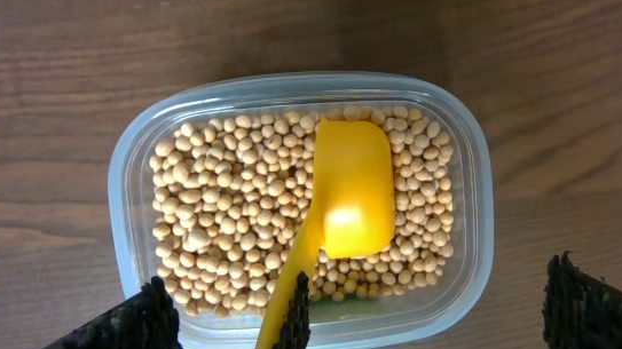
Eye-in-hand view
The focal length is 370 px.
tool-frame up/down offset to the bowl at (x=356, y=325): Down 5.9 cm.
the bowl at (x=356, y=325) axial distance ahead of gripper: 5.1 cm.
measured fingertip distance to the yellow scoop at (x=348, y=221): 5.8 cm.
